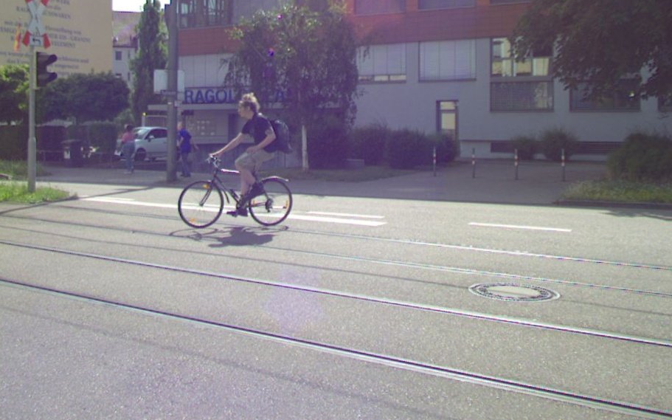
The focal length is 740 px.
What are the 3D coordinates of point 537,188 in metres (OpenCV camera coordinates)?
(5.40, -0.61, 20.80)

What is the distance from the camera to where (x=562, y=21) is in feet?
72.7

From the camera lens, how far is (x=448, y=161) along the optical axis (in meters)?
32.3

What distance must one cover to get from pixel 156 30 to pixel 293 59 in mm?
40952

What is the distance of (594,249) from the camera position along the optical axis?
9662mm

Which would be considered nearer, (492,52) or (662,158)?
(662,158)

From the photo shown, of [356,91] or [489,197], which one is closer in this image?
[489,197]

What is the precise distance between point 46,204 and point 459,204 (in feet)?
28.6

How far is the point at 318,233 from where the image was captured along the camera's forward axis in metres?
10.8

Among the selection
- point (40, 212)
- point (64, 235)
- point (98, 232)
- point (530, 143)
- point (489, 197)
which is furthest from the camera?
point (530, 143)

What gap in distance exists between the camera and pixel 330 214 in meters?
13.3

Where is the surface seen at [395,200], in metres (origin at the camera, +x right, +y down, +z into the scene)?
(1.34, -0.24, 17.41)

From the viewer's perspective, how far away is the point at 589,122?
35098 mm

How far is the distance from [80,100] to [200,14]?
746 inches

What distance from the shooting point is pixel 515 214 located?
14.3 metres

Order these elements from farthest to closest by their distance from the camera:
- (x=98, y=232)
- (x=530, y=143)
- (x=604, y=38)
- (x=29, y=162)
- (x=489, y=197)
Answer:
(x=530, y=143) → (x=29, y=162) → (x=604, y=38) → (x=489, y=197) → (x=98, y=232)

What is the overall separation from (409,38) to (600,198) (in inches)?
910

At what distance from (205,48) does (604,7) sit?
1066 inches

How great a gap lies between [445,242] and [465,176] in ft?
52.7

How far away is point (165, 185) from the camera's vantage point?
69.8 feet

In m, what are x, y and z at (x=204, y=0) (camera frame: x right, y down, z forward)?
(-7.90, -12.27, 43.05)

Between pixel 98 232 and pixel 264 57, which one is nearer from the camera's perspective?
pixel 98 232

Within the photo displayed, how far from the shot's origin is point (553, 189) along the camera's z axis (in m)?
20.7
